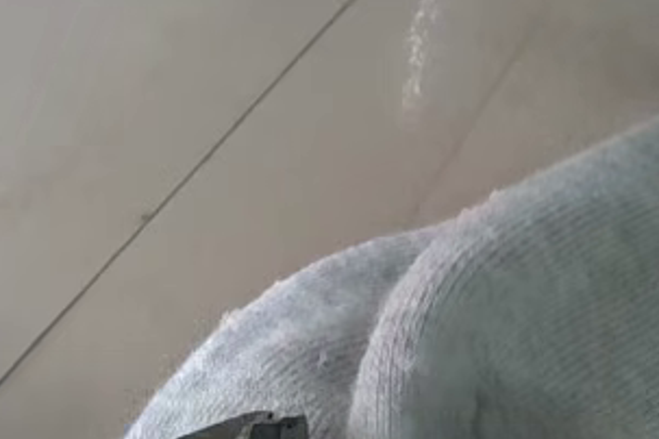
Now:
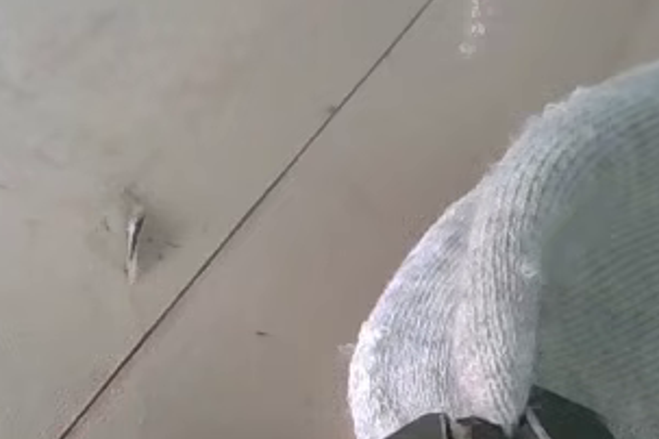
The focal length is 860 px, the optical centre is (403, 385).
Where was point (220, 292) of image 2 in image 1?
out of view
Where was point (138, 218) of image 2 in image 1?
out of view
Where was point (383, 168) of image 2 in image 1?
[191, 282]
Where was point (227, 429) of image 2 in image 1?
out of view
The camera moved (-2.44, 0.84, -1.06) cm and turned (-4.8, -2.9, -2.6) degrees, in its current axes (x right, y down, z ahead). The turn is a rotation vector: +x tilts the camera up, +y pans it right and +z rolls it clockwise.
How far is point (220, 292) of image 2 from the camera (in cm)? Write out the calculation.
In image 1: out of view, so can't triangulate
Depth by eye ≈ 14.4 cm
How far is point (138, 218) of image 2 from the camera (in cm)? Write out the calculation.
In image 1: out of view, so can't triangulate
Depth by eye ≈ 14.7 cm
